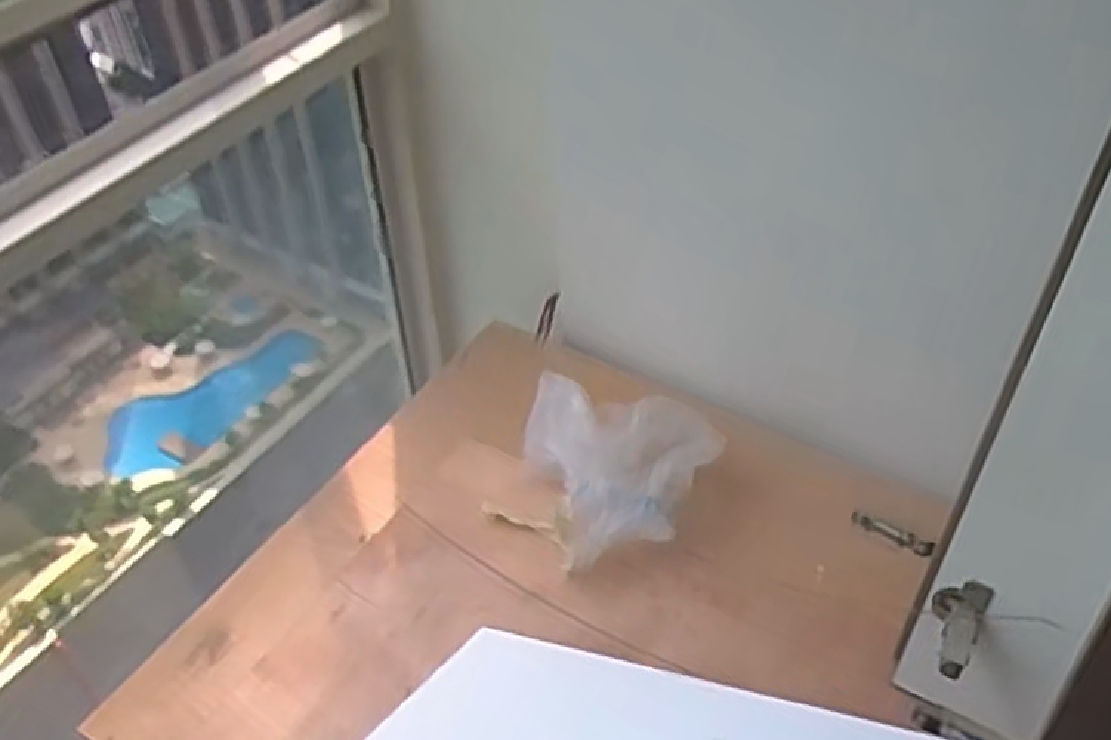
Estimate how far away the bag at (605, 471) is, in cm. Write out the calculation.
Edges: (645, 395), (568, 572)
Actual size ≈ 17.7 cm
Size in the image = √((645 - 568)² + (572 - 395)²) = 193 px
Focal length ≈ 1070 px
Depth = focal length × actual size / size in the image = 1070 × 17.7 / 193 = 98.1 cm
